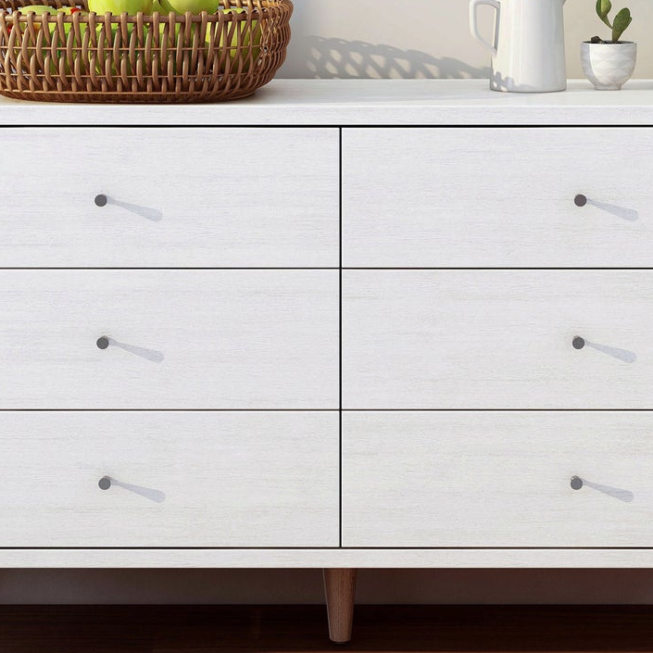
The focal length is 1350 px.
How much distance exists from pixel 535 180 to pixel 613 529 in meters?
0.51

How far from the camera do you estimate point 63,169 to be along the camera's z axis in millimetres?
1815

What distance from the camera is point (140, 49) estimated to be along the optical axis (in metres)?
1.80

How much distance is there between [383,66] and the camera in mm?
2186

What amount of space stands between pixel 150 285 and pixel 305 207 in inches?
9.4

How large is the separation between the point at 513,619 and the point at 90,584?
719 mm

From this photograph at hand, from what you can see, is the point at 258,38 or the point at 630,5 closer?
the point at 258,38

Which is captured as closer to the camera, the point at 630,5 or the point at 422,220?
the point at 422,220

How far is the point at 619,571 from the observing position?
2.33m

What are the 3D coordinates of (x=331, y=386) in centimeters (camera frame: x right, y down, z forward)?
(1, 8, 188)

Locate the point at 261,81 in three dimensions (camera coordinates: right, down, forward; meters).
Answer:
(-0.09, -0.35, 1.91)

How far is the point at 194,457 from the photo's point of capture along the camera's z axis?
1905 mm

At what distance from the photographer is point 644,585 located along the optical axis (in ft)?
7.65

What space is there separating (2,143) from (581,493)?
93 cm

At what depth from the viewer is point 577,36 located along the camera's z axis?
7.13 ft

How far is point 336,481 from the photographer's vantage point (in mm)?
1913

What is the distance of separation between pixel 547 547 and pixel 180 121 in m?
0.79

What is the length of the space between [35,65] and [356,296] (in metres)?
0.54

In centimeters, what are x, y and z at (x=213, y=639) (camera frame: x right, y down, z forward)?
(-18, 50, 221)

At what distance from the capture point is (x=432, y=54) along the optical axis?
2.18 m
